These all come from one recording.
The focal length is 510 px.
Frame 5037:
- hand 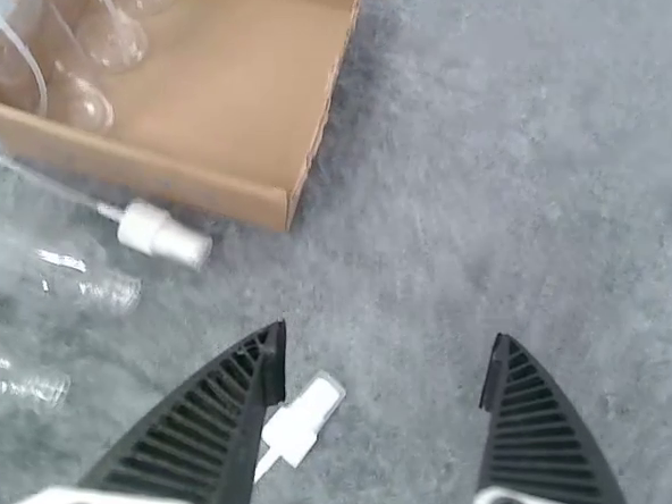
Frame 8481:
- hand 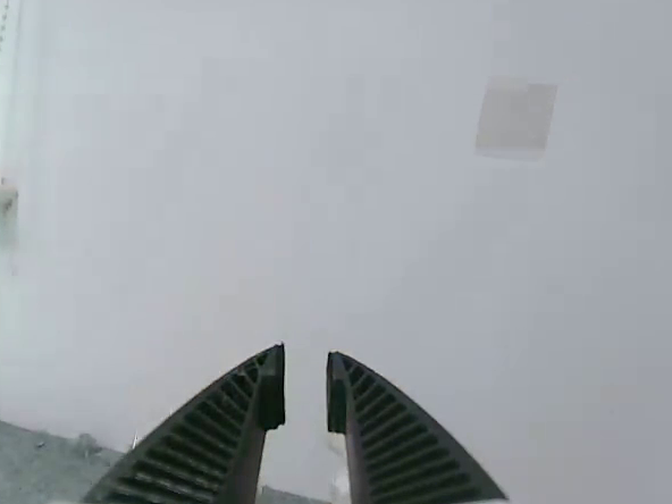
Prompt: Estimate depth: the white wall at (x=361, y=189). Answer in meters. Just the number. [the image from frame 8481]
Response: 0.528

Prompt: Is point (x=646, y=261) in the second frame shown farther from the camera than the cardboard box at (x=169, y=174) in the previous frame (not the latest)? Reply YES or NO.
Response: YES

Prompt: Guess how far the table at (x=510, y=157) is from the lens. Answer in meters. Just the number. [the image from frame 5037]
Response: 0.284

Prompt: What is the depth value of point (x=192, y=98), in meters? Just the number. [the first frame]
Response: 0.282

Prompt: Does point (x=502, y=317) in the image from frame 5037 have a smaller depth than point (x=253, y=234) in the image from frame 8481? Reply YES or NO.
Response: YES

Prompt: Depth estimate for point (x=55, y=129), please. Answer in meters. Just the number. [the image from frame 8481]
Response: 0.609

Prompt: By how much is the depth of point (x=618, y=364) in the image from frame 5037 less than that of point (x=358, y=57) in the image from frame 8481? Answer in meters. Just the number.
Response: 0.252

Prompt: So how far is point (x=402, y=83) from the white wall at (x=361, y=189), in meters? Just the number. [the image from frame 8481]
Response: 0.110

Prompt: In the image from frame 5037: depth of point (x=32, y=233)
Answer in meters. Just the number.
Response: 0.262

